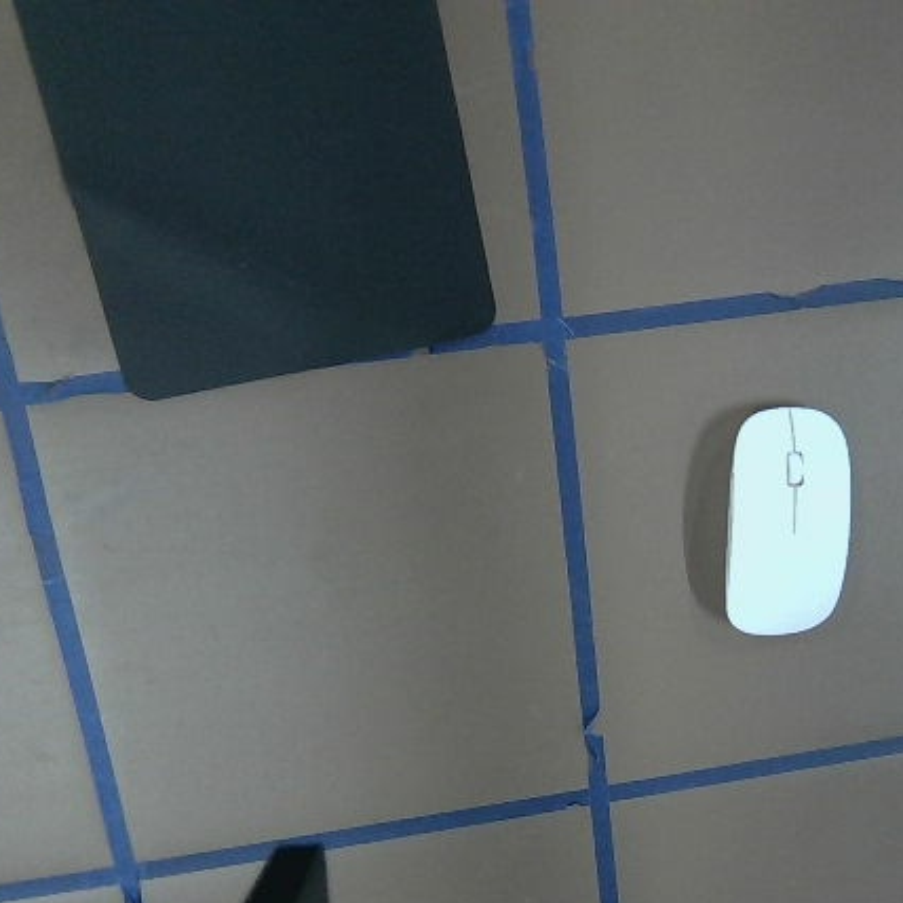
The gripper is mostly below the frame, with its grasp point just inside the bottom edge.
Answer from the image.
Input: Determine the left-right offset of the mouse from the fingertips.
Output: right 10.1 centimetres
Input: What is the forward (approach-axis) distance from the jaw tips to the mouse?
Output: about 30.6 centimetres
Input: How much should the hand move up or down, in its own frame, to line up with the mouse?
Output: up 0.5 centimetres
